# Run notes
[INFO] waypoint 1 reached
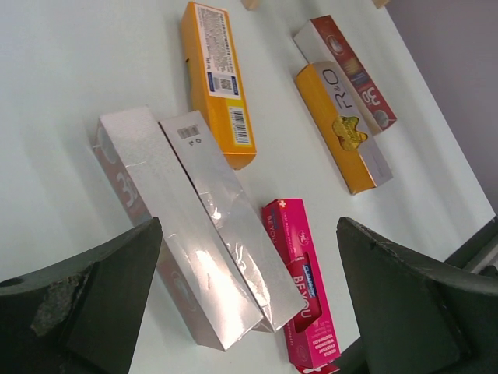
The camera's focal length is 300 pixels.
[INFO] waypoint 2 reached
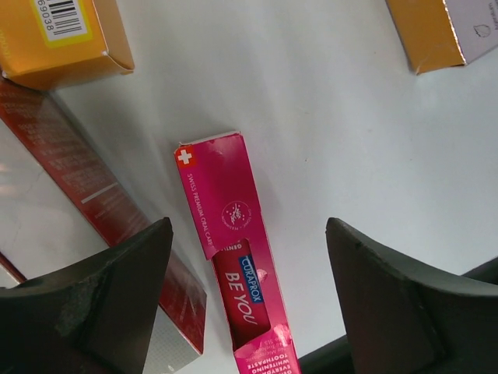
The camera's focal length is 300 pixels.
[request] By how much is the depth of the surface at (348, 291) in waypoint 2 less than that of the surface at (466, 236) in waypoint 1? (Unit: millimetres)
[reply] 418 mm
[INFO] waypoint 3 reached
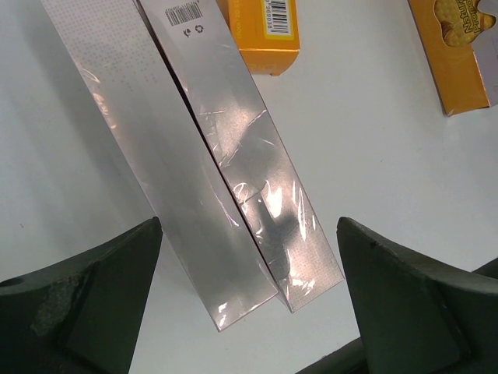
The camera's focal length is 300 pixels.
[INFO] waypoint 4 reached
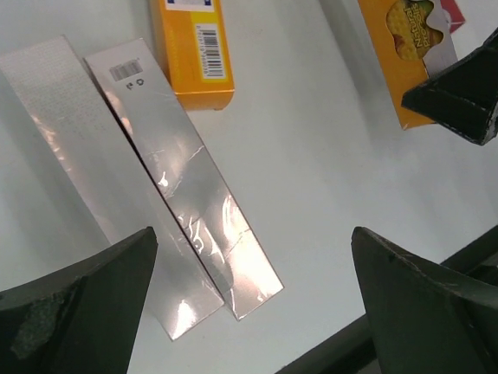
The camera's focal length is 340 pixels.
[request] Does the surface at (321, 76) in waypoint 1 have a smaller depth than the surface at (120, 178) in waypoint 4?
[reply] no
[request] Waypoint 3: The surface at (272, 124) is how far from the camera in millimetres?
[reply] roughly 175 mm
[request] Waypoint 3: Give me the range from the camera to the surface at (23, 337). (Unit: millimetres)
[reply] roughly 62 mm
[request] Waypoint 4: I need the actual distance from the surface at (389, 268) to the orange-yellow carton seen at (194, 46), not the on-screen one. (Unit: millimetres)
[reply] roughly 213 mm
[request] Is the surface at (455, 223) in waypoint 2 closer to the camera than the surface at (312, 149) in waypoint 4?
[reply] yes
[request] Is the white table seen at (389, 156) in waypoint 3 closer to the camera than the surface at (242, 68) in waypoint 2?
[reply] no
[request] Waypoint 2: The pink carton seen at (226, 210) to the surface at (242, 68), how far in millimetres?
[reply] roughly 85 mm
